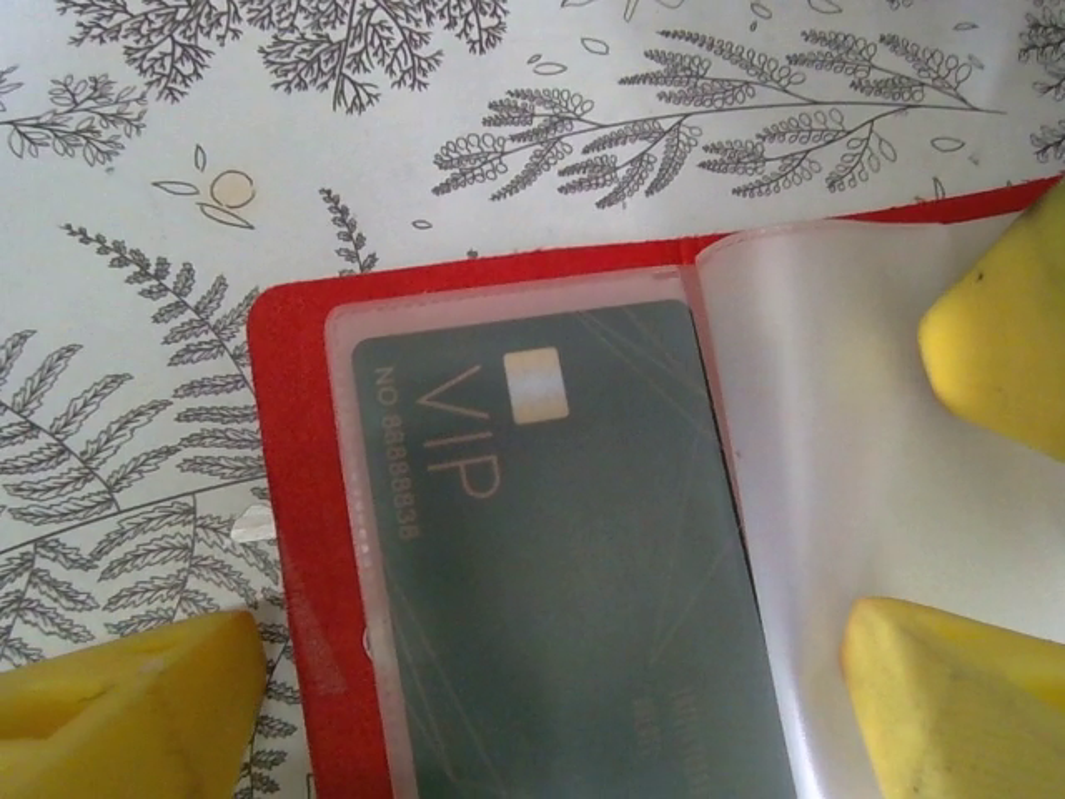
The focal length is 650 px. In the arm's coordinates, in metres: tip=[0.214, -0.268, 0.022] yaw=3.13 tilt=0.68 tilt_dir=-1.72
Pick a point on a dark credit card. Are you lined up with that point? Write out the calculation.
Dark credit card: at (578, 631)
Spot straight below the gripper: (550, 637)
Error right in the image ≈ 0.004 m
Error up in the image ≈ 0.000 m
Image right, in the arm's axes = (cos(yaw), sin(yaw)) = (cos(3.13), sin(3.13)) = (-1.000, 0.012)
Image up, in the arm's axes = (-sin(yaw), cos(yaw)) = (-0.012, -1.000)
Move = error right × image right + error up × image up = 0.004 × (-1.000, 0.012) + 0.000 × (-0.012, -1.000) = (-0.004, 0.000) m
Target = tip + move = (0.214, -0.268) + (-0.004, 0.000) = (0.210, -0.268) m
Length of the move = √((-0.004)² + 0.000²) = 0.004 m
Lined up (within 0.02 m)? 0.004 < 0.02, so yes
